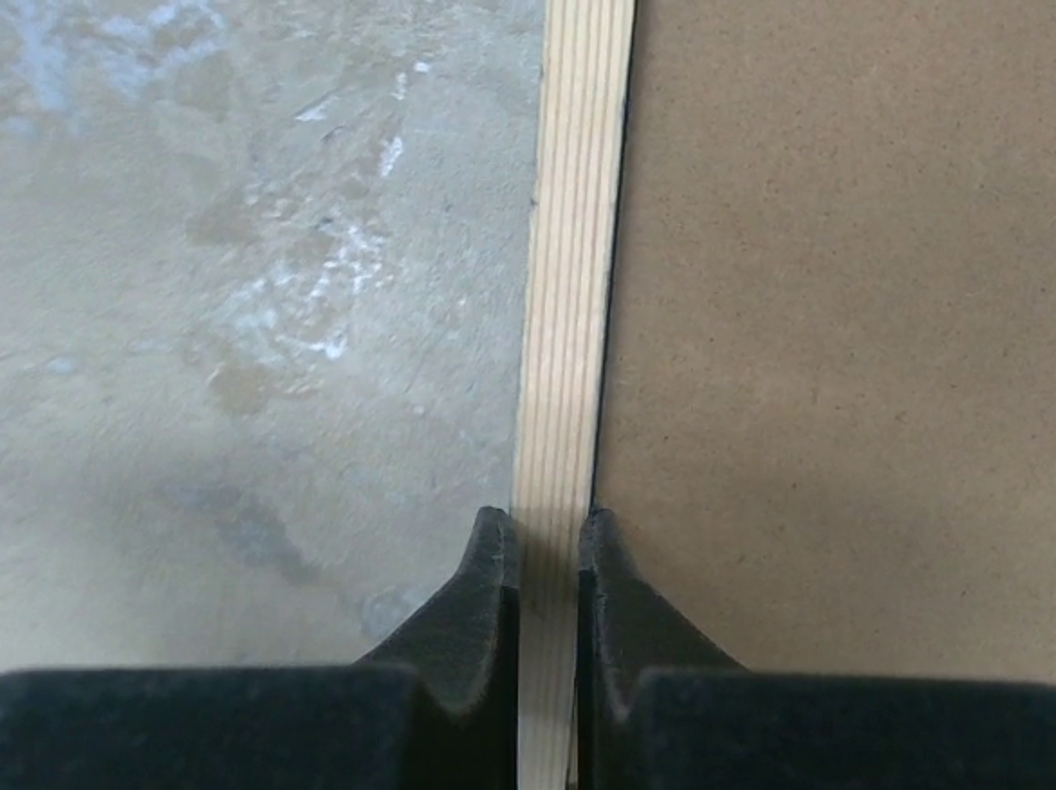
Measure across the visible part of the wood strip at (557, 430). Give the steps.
Real span: about 1.7 cm
Opposite edges: (516, 427), (597, 434)
Span in the image = sqrt((597 - 516)^2 + (434 - 427)^2) = 81 px
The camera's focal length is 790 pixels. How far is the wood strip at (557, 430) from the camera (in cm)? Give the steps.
Depth = focal length * real span / span in the image = 790 * 1.7 / 81 = 16.6 cm
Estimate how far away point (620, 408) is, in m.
0.17
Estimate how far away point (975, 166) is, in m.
0.15
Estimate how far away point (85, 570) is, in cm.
19.2
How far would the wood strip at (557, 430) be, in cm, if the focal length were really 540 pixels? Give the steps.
Depth = focal length * real span / span in the image = 540 * 1.7 / 81 = 11.3 cm
